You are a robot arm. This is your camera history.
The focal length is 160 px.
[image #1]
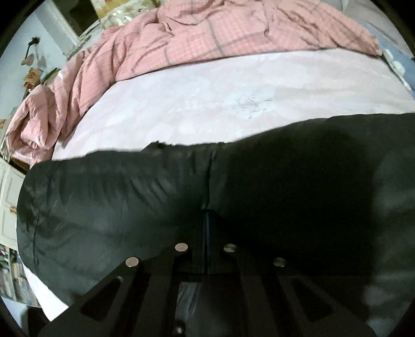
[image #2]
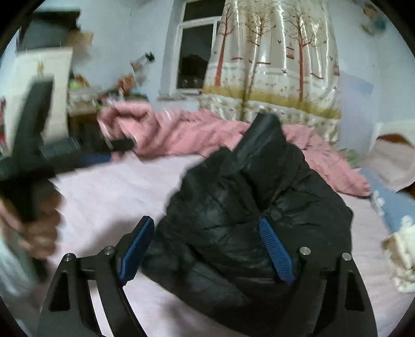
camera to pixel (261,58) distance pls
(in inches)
approx. 38.2 inches
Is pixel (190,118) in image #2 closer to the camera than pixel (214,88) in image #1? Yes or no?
no
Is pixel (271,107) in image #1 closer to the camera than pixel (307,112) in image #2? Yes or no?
yes
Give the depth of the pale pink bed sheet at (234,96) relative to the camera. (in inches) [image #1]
approx. 7.8 inches
